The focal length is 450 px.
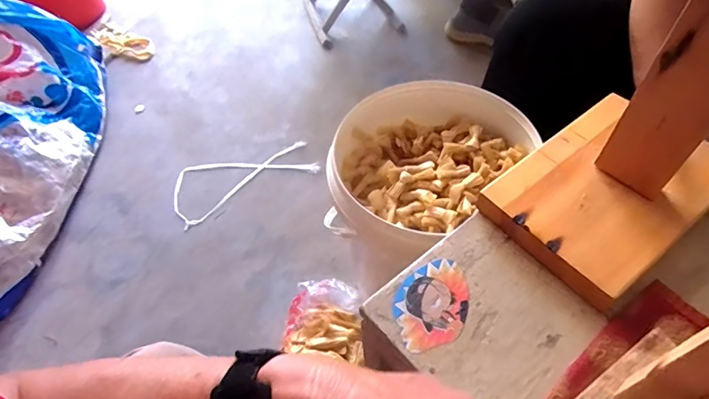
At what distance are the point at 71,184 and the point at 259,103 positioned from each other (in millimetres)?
500

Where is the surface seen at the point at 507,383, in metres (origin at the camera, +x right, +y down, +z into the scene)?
(0.118, 0.142, 0.352)

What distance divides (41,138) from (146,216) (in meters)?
0.29

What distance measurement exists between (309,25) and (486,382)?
139.1 centimetres

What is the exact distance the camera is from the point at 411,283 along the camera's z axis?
0.40m

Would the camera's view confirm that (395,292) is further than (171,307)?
No

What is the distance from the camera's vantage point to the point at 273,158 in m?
1.11

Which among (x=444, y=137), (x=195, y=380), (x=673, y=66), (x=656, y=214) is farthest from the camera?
(x=444, y=137)

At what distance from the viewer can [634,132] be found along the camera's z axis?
0.38m

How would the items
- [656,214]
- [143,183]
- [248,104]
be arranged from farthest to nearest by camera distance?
[248,104] > [143,183] > [656,214]

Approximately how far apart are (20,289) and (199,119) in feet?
1.86

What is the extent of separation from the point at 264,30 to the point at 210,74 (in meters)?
0.36

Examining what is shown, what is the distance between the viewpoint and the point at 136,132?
118.9 cm

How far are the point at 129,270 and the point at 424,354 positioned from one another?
2.504ft

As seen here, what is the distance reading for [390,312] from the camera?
0.39 meters

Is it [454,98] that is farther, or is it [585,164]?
[454,98]

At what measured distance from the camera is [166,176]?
3.647ft

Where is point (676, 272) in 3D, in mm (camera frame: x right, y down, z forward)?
(275, 62, 392)

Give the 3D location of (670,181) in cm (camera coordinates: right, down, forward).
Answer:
(28.7, -1.7, 41.5)

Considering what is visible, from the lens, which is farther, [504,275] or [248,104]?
[248,104]

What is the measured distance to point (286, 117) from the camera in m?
1.18

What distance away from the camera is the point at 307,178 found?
1.07 meters

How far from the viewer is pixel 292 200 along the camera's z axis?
3.353 ft
